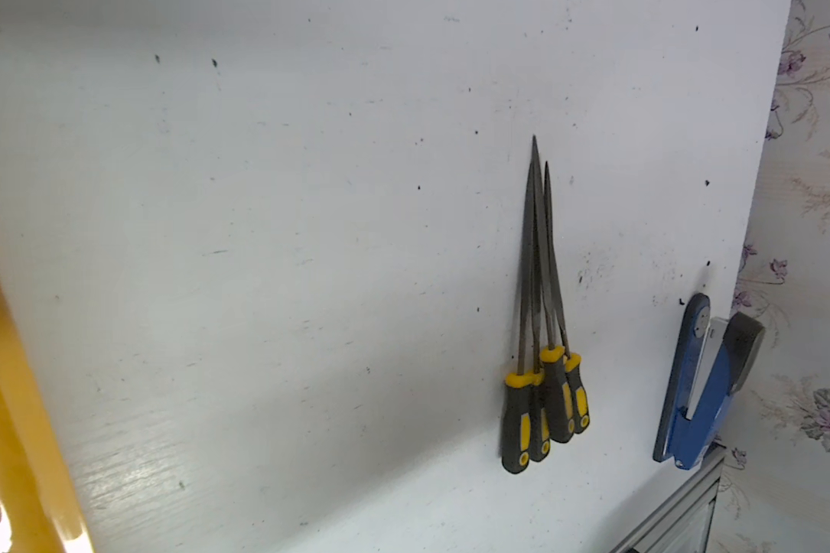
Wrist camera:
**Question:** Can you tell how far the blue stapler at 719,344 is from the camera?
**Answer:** 46.8 cm.

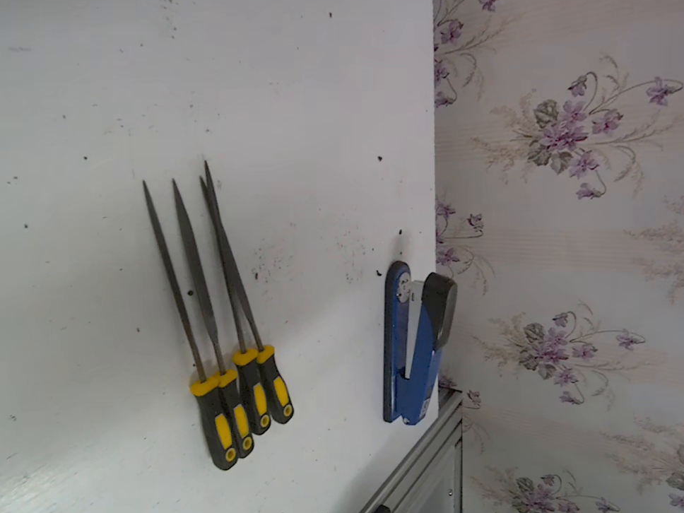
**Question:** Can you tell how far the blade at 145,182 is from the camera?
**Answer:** 25.5 cm.

